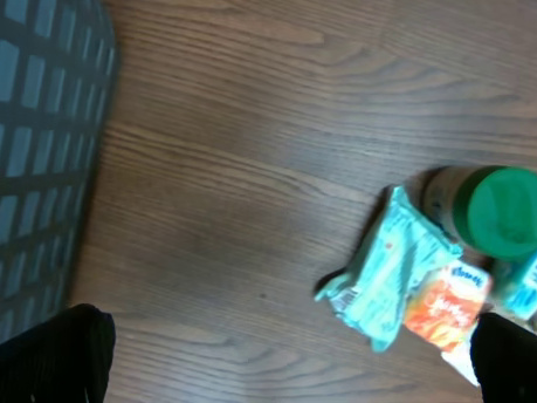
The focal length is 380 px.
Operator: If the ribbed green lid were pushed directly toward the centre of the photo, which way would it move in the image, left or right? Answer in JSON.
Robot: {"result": "left"}
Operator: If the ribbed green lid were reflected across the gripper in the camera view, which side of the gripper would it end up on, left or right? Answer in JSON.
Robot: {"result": "left"}
